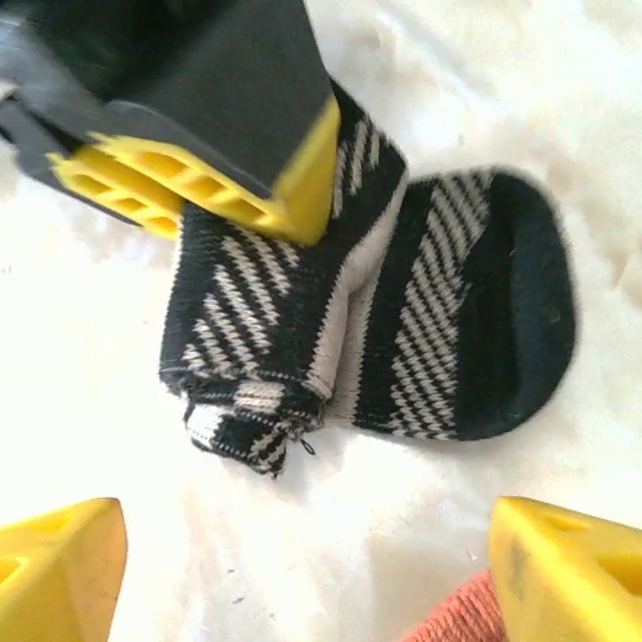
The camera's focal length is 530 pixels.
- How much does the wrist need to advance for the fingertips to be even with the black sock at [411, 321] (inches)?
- roughly 3 inches
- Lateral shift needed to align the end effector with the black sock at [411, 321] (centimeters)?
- right 3 centimeters
